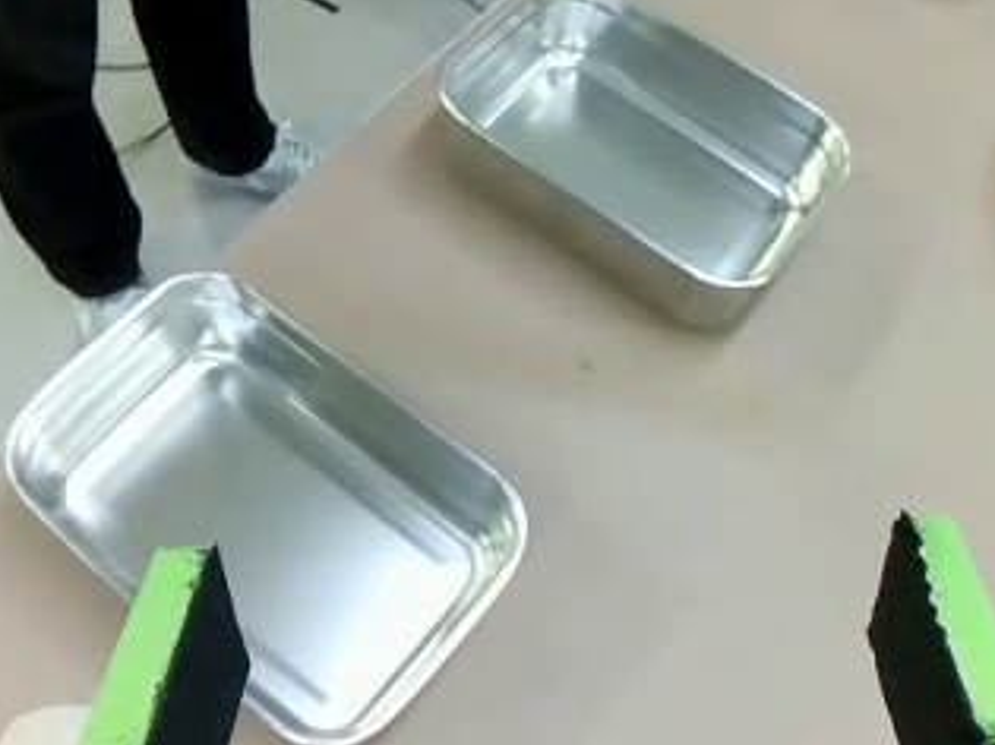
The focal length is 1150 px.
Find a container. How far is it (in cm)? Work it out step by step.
Pixel: (664, 162)
Endpoints: (480, 33), (794, 246)
Apparent size = √((794 - 480)² + (246 - 33)²) = 379 px
True size ≈ 19.1 cm
Depth = focal length × true size / apparent size = 1150 × 19.1 / 379 = 58.0 cm
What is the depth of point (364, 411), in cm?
45.9
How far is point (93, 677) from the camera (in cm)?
42.3
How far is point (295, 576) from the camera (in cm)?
45.6
